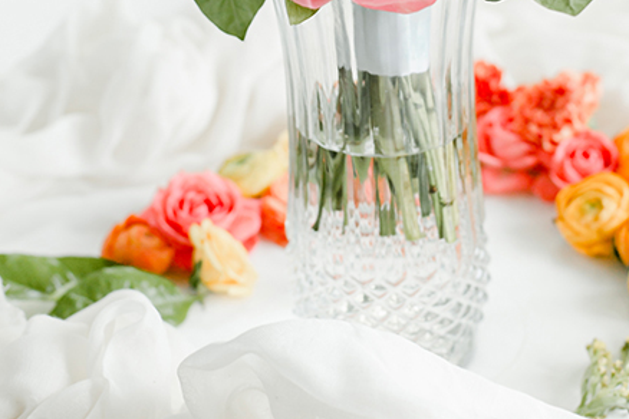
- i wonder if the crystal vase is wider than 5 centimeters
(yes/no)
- yes
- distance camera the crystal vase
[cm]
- 92 centimeters
